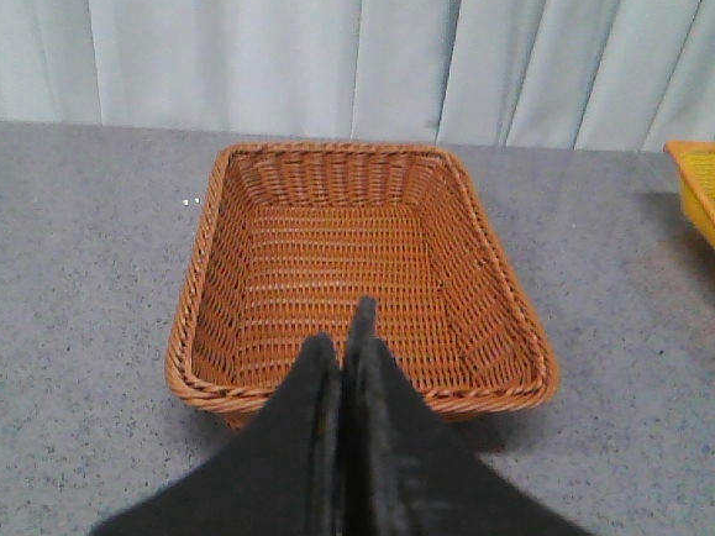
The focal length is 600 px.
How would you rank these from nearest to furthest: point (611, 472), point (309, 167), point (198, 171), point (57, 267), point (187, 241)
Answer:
point (611, 472), point (57, 267), point (187, 241), point (309, 167), point (198, 171)

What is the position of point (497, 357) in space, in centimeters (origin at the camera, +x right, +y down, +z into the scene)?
(9.9, 6.3, 43.6)

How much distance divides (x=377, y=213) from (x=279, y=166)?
0.363 ft

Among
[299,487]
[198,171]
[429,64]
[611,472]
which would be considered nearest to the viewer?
[299,487]

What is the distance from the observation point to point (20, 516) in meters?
0.35

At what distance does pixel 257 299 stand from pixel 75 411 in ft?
0.51

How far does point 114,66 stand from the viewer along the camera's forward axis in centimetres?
72.1

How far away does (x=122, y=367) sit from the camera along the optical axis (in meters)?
0.45

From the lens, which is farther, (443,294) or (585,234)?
(585,234)

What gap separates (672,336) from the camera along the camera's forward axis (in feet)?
1.72

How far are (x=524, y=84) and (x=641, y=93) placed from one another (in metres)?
0.15

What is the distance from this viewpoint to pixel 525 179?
739 mm

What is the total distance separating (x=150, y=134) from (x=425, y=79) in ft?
1.16

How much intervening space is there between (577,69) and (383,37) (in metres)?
0.25

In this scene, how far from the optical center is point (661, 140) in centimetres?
82.5

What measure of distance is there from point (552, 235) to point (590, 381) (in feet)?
0.67

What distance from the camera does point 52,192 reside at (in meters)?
0.63

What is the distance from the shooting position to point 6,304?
0.49m

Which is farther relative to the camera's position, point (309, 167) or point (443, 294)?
point (309, 167)

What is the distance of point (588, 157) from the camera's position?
31.59 inches

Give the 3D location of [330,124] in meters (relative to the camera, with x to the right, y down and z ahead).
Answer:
(-0.035, -0.187, 0.780)

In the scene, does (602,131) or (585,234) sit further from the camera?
(602,131)

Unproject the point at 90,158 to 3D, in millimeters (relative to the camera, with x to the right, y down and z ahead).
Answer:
(-308, -126, 695)
